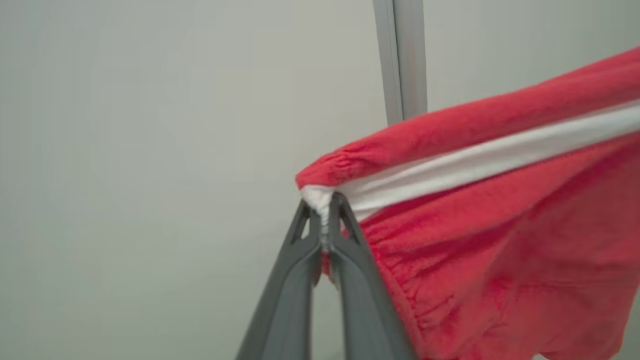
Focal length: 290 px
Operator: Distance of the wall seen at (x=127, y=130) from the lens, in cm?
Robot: about 34.4 centimetres
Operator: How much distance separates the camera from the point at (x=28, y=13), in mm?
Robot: about 273 millimetres
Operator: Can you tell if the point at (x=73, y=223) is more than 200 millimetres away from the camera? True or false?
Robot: true
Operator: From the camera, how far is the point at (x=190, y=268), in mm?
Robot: about 442 millimetres
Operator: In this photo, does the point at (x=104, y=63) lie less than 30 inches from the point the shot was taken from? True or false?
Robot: true
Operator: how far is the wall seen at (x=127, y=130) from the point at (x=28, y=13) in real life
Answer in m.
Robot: about 0.138 metres
